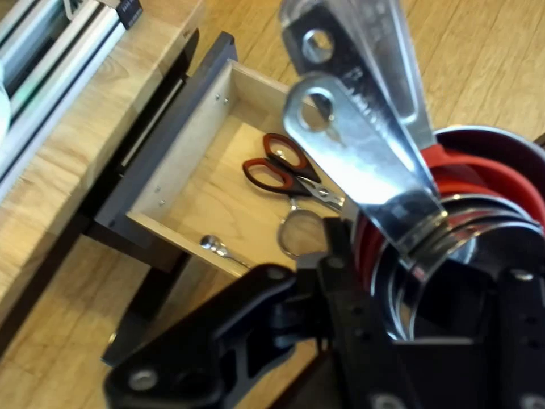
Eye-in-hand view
Prompt: Estimate depth: the small round strainer located at 302,232.
Response: 620 millimeters.

Prompt: am i right that the drawer floor located at 211,187 is further from camera than pixel 308,53
Write 1 for yes and 0 for no.
Response: 1

Prompt: Pixel 252,120 and pixel 54,163: which one is nearer to the camera?
Response: Pixel 54,163.

Prompt: Between pixel 146,297 and pixel 271,220, which is nearer the lens?
Response: Pixel 271,220.

Prompt: Less than 190 millimeters between the lens and pixel 328,377? Write 1 for yes and 0 for no.
Response: 1

